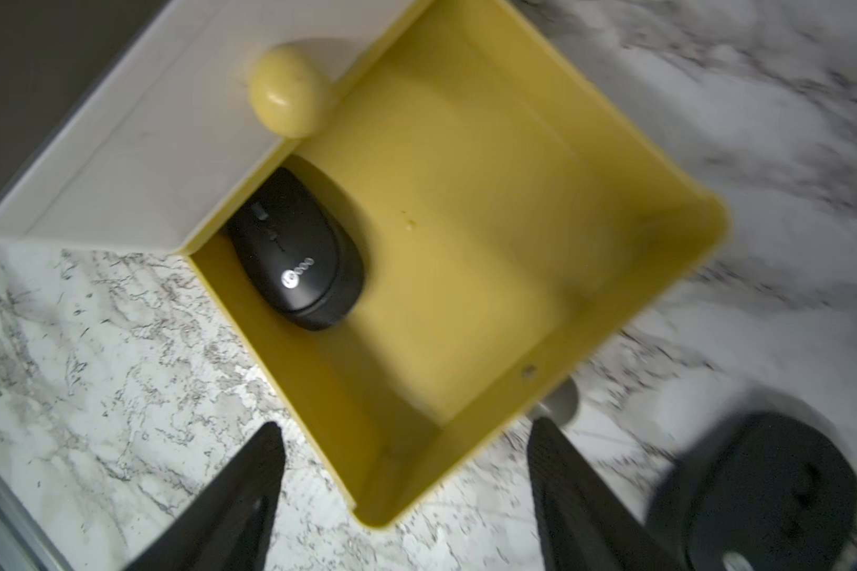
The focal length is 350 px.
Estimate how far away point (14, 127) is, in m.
0.084
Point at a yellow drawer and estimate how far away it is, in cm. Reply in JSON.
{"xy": [509, 213], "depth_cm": 21.0}
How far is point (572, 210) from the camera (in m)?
0.204
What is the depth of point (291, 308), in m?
0.195
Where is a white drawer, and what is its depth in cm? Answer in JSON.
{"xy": [127, 149], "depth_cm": 10.6}
